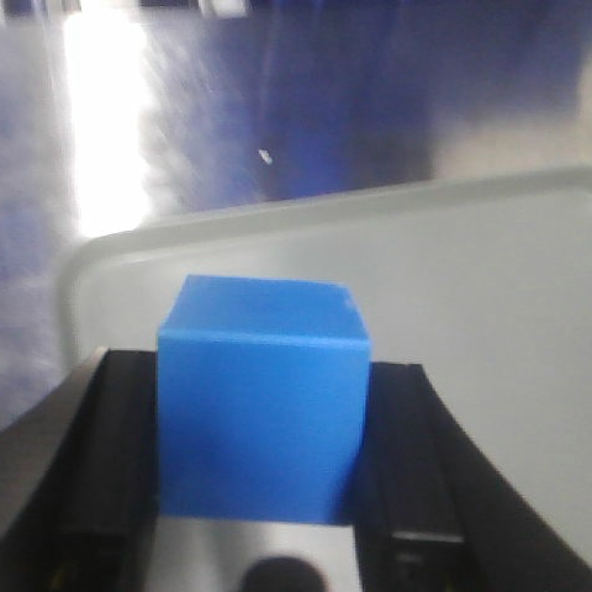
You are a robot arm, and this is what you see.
Is the breadth of the blue block smaller than 2 centimetres? Return a boolean.
false
distance camera the blue block
9.2 centimetres
